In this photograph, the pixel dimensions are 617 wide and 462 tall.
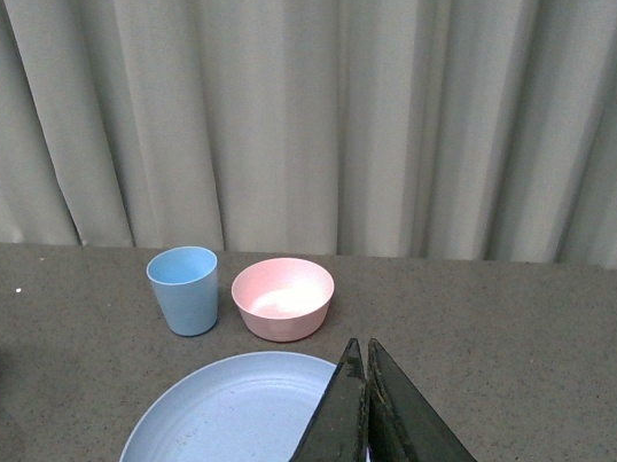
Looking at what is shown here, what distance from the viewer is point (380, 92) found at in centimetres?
57.2

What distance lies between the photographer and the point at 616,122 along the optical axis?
0.584m

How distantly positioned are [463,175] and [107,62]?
491 mm

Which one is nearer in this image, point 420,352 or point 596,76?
point 420,352

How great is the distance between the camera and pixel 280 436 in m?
0.400

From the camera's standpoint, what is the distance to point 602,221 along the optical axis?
640mm

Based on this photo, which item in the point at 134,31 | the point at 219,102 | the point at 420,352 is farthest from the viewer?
the point at 219,102

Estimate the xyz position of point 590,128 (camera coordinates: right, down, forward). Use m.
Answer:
(0.354, -0.129, 0.571)

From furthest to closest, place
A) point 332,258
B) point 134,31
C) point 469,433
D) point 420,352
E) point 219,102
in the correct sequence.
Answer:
point 332,258 → point 219,102 → point 134,31 → point 420,352 → point 469,433

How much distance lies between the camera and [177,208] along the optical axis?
0.660 metres

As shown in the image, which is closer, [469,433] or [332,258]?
[469,433]

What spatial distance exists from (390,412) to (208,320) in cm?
47.4

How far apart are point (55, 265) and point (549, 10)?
738mm

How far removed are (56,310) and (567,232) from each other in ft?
2.351

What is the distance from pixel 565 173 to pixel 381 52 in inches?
11.51

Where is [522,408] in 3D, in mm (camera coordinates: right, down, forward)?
(205, 170, 427)

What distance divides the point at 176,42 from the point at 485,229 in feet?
1.586

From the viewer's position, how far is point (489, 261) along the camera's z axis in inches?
25.97

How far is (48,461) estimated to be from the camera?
390mm

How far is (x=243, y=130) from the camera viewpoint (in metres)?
0.604

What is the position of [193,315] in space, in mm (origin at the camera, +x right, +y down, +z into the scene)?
(-128, 95, 506)

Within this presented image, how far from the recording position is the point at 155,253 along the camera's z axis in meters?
0.692

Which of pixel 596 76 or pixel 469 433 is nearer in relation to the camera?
pixel 469 433
